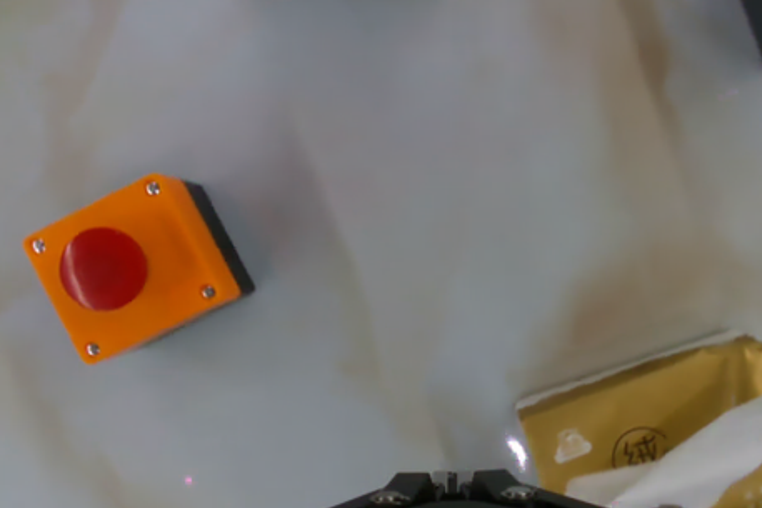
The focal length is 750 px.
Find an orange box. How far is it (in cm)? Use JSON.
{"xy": [139, 267], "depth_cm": 36.1}
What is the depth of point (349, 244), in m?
0.444
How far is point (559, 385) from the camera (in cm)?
44.8
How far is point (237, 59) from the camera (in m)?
0.437
